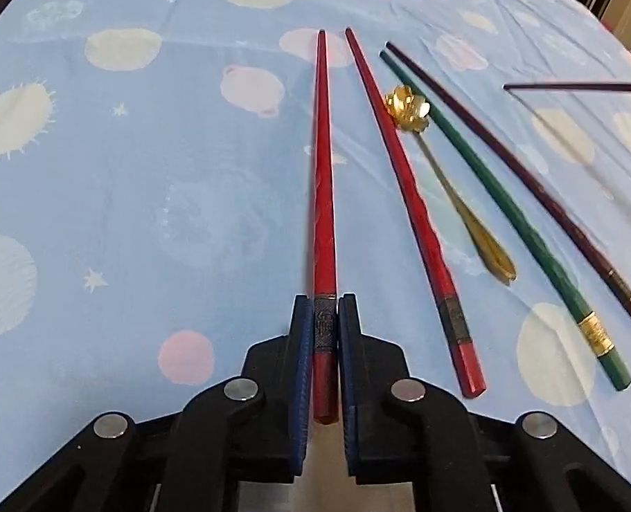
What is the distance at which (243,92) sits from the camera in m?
0.208

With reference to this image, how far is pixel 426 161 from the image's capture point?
20.3cm

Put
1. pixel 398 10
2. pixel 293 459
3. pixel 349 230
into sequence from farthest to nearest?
pixel 398 10, pixel 349 230, pixel 293 459

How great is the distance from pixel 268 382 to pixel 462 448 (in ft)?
0.136

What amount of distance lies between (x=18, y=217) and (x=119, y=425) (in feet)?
0.428

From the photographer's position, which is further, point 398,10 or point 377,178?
point 398,10

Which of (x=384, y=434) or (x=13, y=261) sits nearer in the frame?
(x=384, y=434)

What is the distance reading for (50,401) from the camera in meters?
0.117

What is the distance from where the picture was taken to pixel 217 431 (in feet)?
0.220

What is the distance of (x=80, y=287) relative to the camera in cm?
14.0

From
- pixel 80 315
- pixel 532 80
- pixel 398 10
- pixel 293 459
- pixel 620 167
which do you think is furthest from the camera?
pixel 398 10

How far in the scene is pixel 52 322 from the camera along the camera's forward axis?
0.131m

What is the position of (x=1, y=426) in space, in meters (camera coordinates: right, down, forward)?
(-0.105, 0.062, 0.107)

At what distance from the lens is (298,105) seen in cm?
20.9

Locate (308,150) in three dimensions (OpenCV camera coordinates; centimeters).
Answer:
(-0.3, -4.9, 19.4)

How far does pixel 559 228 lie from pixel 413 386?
16.2 centimetres

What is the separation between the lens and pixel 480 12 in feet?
1.076

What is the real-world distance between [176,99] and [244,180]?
0.211ft

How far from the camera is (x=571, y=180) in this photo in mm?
217

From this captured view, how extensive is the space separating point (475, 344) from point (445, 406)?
90mm

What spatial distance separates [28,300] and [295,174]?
0.123 m

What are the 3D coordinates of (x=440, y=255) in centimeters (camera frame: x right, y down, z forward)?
(5.1, 0.1, 16.9)
